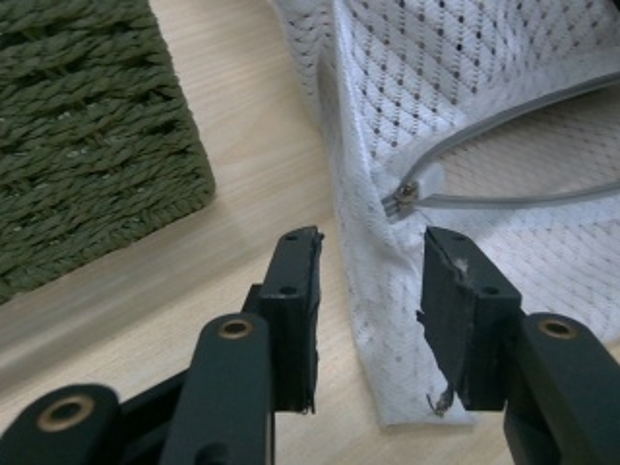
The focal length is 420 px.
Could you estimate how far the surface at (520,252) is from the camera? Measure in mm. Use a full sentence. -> From the viewpoint of this photo, the surface at (520,252) is 163 millimeters away.
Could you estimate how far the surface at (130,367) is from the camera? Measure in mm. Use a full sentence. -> From the viewpoint of this photo, the surface at (130,367) is 146 millimeters away.
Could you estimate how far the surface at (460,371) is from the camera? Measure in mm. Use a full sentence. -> From the viewpoint of this photo, the surface at (460,371) is 73 millimeters away.
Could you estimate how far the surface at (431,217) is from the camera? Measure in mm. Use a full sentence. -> From the viewpoint of this photo, the surface at (431,217) is 169 millimeters away.
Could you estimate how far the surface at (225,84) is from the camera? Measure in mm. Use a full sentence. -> From the viewpoint of this photo, the surface at (225,84) is 236 millimeters away.
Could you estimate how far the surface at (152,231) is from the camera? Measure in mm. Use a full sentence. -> From the viewpoint of this photo, the surface at (152,231) is 177 millimeters away.
